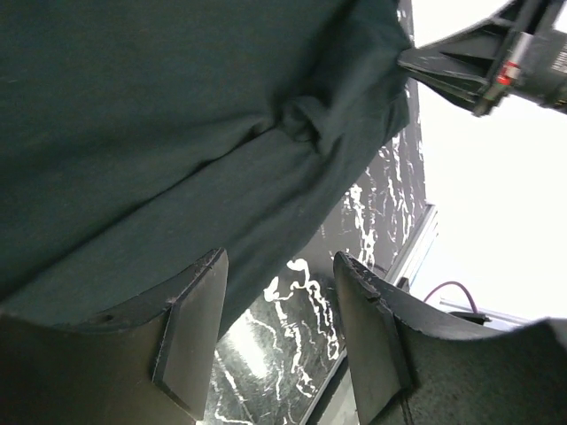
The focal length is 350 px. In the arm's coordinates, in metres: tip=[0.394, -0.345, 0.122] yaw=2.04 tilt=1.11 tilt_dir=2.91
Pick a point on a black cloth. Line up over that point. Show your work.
Black cloth: at (175, 130)
Going straight down, the gripper lands at: (146, 233)
Error right in the picture ≈ 0.021 m
Error up in the picture ≈ 0.063 m
Picture right, in the arm's axes = (cos(yaw), sin(yaw)) = (cos(2.04), sin(2.04)) = (-0.452, 0.892)
Picture up, in the arm's axes = (-sin(yaw), cos(yaw)) = (-0.892, -0.452)
Move = error right · picture right + error up · picture up = 0.021 · (-0.452, 0.892) + 0.063 · (-0.892, -0.452) = (-0.066, -0.010) m
New position = tip + move = (0.394, -0.345) + (-0.066, -0.010) = (0.328, -0.355) m
Length of the move = √((-0.066)² + (-0.010)²) = 0.067 m
Already lined up (within 0.02 m)? 0.067 ≥ 0.02, so no
